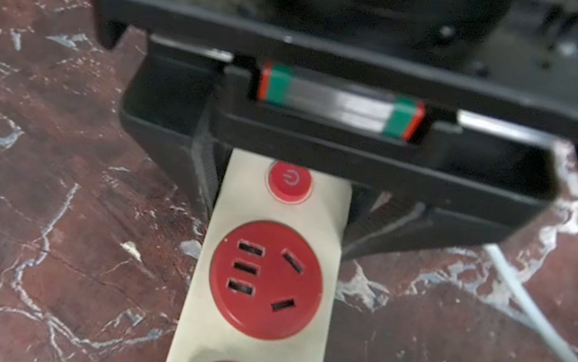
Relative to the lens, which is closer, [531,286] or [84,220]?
[84,220]

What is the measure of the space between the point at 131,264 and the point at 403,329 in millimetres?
119

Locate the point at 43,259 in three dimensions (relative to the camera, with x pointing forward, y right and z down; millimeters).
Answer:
(142, -94, 28)

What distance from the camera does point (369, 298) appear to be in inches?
7.35

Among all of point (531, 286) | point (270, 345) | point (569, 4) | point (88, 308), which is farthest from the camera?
point (531, 286)

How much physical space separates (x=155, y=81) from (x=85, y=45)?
0.11 meters

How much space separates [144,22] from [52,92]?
0.12 meters

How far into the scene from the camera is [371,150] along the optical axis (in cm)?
8.6

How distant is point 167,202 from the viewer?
16.8 centimetres

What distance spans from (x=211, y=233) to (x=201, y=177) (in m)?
0.03

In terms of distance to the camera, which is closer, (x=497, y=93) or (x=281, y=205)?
(x=497, y=93)

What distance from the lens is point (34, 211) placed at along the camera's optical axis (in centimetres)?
14.6

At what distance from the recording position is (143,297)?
0.496 feet

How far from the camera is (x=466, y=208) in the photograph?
0.10 m

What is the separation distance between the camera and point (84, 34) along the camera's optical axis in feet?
0.59

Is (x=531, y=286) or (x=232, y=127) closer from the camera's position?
(x=232, y=127)

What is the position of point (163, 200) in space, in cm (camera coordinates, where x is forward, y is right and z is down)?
(16.7, -5.3, 0.8)

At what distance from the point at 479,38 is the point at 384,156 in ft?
0.08

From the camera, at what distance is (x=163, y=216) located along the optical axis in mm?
165

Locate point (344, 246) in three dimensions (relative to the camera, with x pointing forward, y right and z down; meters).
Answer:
(0.144, 0.017, 0.021)

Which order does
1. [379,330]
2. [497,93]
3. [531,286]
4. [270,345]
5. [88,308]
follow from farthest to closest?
[531,286]
[379,330]
[88,308]
[270,345]
[497,93]

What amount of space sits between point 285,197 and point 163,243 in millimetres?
55

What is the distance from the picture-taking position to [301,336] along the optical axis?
0.12m
